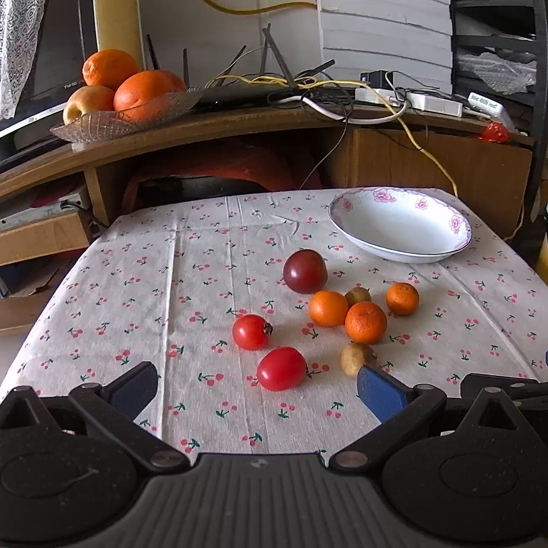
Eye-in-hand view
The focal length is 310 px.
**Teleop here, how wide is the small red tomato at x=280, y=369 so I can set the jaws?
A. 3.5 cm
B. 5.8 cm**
A

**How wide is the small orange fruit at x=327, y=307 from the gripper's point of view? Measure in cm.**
3.2 cm.

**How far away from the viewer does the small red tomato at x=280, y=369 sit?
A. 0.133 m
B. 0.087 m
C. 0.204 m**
C

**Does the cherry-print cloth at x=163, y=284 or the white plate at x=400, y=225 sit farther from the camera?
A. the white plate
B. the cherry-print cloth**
A

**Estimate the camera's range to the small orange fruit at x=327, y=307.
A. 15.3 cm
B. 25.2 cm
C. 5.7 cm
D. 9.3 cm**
B

